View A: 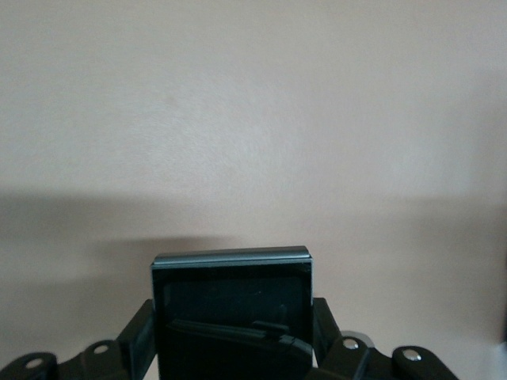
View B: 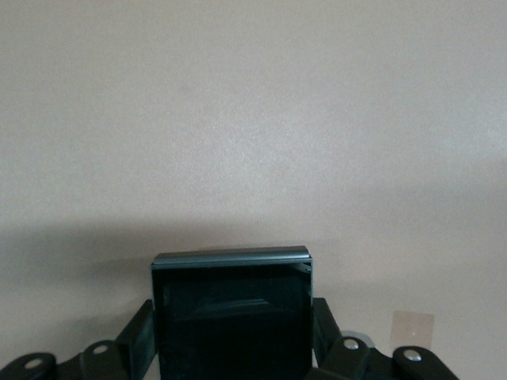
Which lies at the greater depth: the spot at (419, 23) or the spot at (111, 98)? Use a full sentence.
Ranking the spot at (419, 23) and the spot at (111, 98) by depth, the farther comes out as the spot at (419, 23).
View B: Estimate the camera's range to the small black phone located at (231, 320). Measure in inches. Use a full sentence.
The depth of the small black phone located at (231, 320) is 5.3 in.
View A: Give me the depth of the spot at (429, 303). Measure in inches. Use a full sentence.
The distance between the lens and the spot at (429, 303) is 13.0 in.
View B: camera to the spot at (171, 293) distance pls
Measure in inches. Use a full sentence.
The spot at (171, 293) is at a depth of 5.2 in.
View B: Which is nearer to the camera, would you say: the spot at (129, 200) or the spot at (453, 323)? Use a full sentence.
Between the spot at (129, 200) and the spot at (453, 323), the one closer to the camera is the spot at (129, 200).
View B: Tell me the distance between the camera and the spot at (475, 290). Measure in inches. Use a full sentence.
The scene depth at the spot at (475, 290) is 7.8 in.
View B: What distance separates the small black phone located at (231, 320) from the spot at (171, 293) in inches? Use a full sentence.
The distance separating the small black phone located at (231, 320) and the spot at (171, 293) is roughly 1.1 in.
